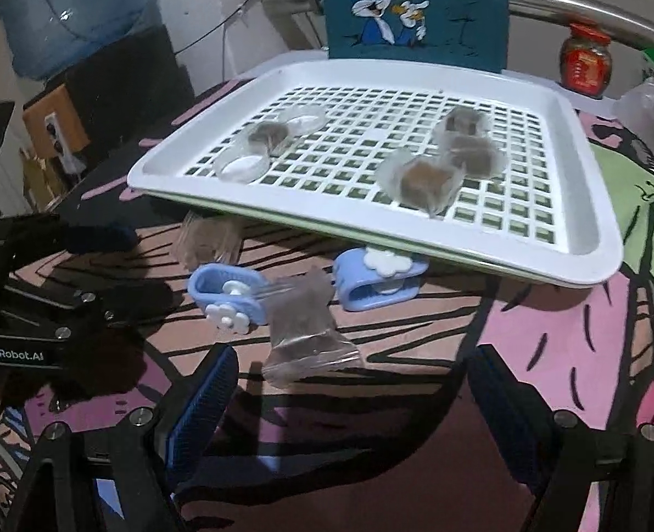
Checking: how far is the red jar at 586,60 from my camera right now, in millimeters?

293mm.

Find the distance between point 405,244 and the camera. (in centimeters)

13.8cm.

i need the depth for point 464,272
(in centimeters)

16.3cm.

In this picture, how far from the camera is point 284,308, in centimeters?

14.0cm.

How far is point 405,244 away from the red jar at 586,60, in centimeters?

44.7cm.

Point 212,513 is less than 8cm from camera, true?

No.

